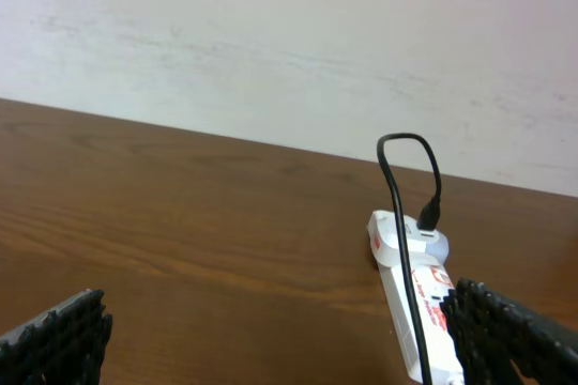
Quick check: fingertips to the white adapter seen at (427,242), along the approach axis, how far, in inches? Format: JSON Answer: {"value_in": 8.2}
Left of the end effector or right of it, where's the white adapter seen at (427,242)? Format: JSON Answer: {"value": "right"}
